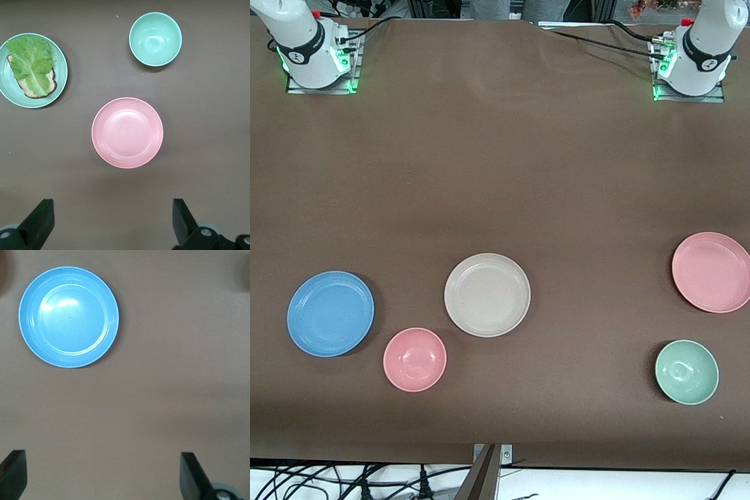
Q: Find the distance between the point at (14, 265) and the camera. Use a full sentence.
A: The camera is separated from the point at (14, 265) by 51.8 centimeters.
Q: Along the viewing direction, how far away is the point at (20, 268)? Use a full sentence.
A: Seen from the camera, the point at (20, 268) lies at a depth of 51.9 centimeters.
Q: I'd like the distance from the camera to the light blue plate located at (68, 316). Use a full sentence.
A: The camera sees the light blue plate located at (68, 316) at a depth of 53.2 centimeters.
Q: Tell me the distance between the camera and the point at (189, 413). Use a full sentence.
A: The point at (189, 413) has a depth from the camera of 57.4 centimeters.
